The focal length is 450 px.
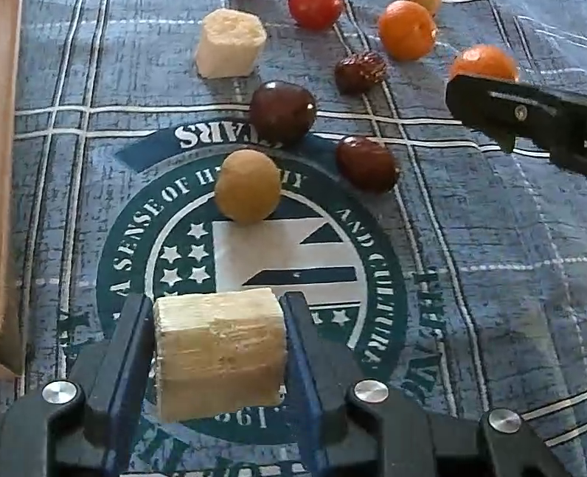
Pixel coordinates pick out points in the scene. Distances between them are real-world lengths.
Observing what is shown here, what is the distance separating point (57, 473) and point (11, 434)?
0.42 inches

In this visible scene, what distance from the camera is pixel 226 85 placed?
0.213 m

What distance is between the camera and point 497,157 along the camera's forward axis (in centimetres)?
23.6

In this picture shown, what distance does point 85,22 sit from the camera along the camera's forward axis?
21.4cm

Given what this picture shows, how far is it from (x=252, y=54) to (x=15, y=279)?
0.146 metres

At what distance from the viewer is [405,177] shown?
0.212m

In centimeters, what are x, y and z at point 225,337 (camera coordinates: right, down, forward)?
(-1.5, 2.3, 10.2)

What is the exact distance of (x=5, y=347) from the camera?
0.109m

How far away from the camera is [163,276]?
16.0cm

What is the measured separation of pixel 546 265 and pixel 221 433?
0.569ft

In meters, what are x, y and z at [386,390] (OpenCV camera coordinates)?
(0.019, 0.030, 0.086)

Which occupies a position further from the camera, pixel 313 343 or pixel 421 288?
pixel 421 288

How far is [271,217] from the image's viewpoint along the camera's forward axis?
0.183m

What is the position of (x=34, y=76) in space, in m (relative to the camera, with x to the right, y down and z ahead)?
(-0.127, -0.080, 0.189)

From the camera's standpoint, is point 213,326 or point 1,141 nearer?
point 213,326

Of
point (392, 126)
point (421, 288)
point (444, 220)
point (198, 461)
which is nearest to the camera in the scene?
point (198, 461)

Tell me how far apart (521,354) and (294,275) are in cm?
10.9

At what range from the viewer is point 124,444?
77mm

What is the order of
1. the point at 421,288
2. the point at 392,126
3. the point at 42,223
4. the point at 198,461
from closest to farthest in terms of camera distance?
the point at 198,461, the point at 42,223, the point at 421,288, the point at 392,126

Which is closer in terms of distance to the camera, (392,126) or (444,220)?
(444,220)

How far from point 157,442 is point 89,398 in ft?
0.214

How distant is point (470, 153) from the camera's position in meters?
0.230

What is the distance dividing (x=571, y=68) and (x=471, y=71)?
21.0 centimetres
